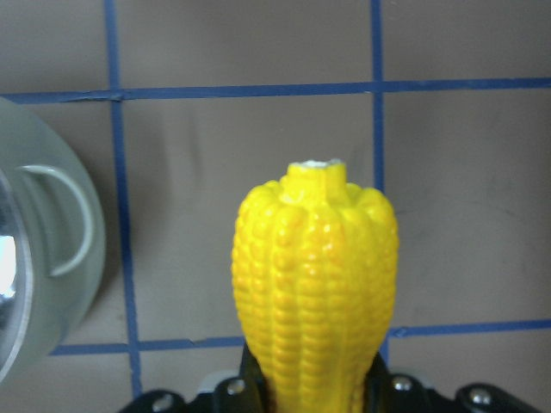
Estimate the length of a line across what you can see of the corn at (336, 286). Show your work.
True span ≈ 4.5 cm
Opposite edges: (233, 286), (394, 286)
Span in the image = 394 - 233 = 161 px
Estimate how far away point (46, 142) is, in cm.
28.8
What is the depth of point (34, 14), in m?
0.350
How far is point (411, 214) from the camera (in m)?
0.384
